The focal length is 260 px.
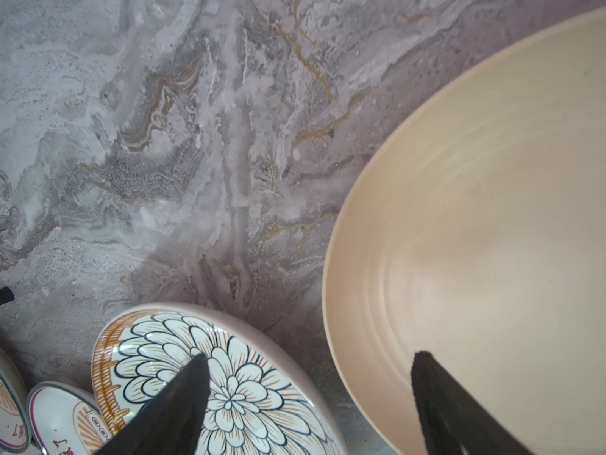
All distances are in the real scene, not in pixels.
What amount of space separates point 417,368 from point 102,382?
23.2 cm

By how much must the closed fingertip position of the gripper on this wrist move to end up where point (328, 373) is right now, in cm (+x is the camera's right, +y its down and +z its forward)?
(1.6, 4.1, 7.4)

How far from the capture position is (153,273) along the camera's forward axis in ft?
0.662

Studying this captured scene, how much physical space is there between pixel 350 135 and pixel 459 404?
10.5 cm

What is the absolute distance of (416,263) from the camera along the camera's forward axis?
127mm

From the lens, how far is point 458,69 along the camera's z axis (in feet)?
0.337

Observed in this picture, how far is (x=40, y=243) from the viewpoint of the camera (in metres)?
0.242

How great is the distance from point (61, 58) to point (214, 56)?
120 mm

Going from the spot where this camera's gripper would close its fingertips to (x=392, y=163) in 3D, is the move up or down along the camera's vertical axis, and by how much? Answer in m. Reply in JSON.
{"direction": "up", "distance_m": 0.072}

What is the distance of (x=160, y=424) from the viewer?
66mm

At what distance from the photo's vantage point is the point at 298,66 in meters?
0.123

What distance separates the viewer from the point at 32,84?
187mm

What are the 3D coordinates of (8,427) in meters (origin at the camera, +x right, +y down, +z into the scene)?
(-0.416, 0.264, 0.377)

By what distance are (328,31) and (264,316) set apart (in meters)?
0.157

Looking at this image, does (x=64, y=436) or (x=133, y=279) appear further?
(x=64, y=436)

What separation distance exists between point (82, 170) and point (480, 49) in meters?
0.257

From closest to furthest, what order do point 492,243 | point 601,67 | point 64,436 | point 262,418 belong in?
point 601,67 → point 492,243 → point 262,418 → point 64,436

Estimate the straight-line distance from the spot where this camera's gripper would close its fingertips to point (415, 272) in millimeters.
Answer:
70

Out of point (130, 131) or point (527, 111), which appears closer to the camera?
point (527, 111)

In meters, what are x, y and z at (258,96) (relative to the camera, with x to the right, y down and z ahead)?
(-0.023, -0.065, 0.134)

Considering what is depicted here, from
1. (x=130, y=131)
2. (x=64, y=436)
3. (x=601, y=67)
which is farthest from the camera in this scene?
(x=64, y=436)

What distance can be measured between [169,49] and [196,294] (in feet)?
0.487

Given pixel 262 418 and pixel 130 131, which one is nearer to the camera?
pixel 130 131

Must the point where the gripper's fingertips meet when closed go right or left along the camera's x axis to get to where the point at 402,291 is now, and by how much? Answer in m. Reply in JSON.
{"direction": "right", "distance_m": 0.050}

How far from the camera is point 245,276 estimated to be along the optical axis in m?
0.171

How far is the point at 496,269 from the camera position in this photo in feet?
0.390

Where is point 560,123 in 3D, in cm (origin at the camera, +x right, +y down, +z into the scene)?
(10.1, -3.8, 9.6)
